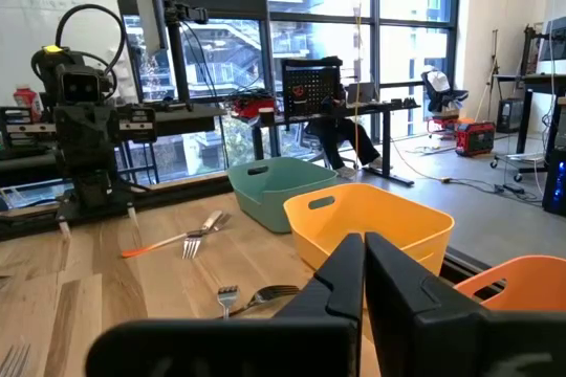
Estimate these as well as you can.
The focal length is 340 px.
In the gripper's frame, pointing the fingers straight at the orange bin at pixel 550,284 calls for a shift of 0.186 m right and 0.129 m down.
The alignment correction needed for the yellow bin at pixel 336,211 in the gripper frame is 0.001 m left and 0.157 m down.
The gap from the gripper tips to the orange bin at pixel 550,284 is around 0.275 m.
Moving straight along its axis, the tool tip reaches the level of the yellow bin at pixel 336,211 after 0.378 m.
